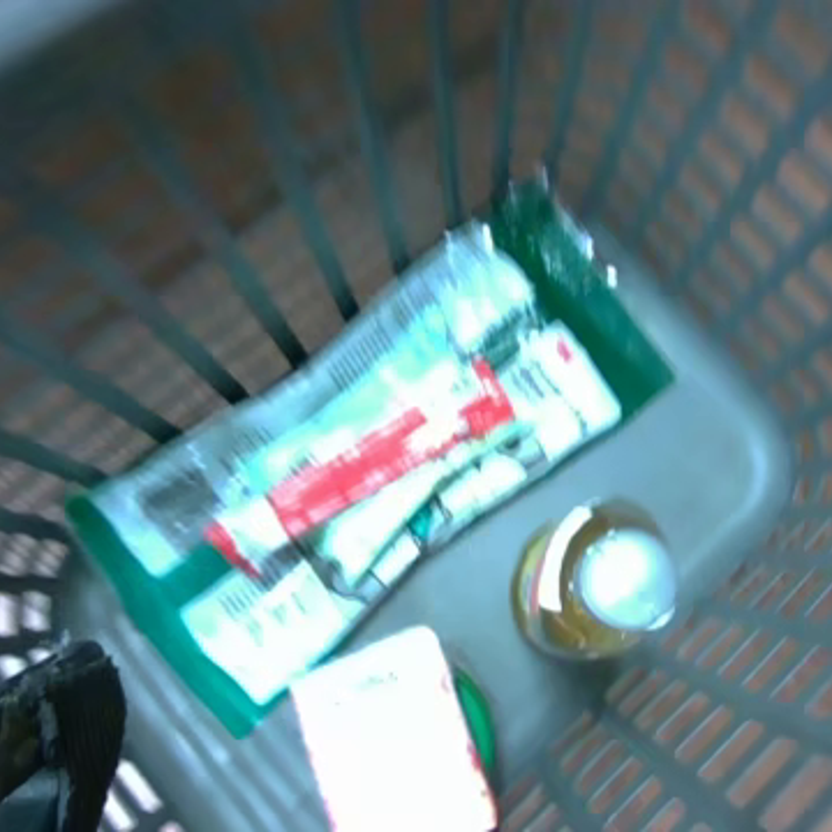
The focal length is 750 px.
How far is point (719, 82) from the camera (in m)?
0.285
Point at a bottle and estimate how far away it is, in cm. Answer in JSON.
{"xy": [592, 576], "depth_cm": 23.1}
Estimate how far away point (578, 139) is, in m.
0.365
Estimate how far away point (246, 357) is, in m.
0.340
